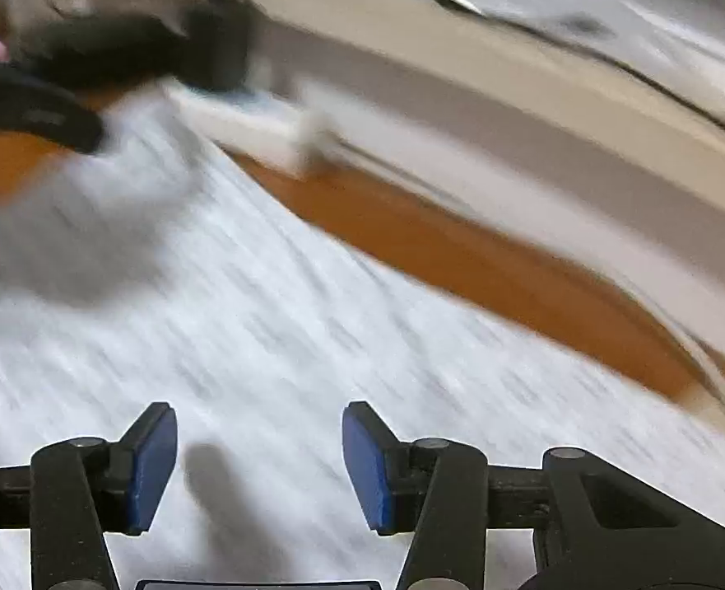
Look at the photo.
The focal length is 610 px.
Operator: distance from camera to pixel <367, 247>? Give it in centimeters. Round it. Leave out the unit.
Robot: 35
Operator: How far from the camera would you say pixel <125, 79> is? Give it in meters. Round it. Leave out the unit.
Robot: 0.50
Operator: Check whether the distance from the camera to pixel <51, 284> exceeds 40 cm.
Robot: No
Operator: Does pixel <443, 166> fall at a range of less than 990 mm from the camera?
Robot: Yes
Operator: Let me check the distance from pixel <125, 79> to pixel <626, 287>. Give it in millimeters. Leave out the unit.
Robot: 438
